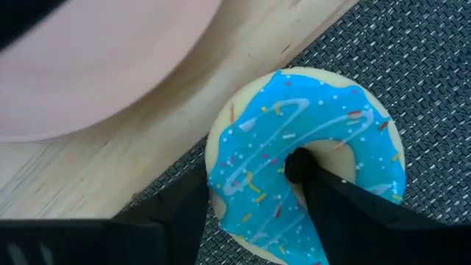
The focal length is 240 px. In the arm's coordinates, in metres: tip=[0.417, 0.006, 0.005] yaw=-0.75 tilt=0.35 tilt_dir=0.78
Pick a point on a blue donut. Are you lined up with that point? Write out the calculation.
Blue donut: pixel (266, 158)
Going straight down, the gripper lands at: (259, 176)
Error right in the picture ~ 0.001 m
Error up in the picture ~ 0.011 m
Picture right, in the arm's axes = (cos(yaw), sin(yaw)) = (cos(-0.75), sin(-0.75)) = (0.732, -0.682)
Picture up, in the arm's axes = (-sin(yaw), cos(yaw)) = (0.682, 0.732)
Move = error right * picture right + error up * picture up = 0.001 * (0.732, -0.682) + 0.011 * (0.682, 0.732) = (0.008, 0.007) m
Target = tip + move = (0.417, 0.006) + (0.008, 0.007) = (0.425, 0.013) m
Distance to move = sqrt(0.008**2 + 0.007**2) = 0.011 m
Lined up (within 0.02 m)? 0.011 < 0.02, so yes
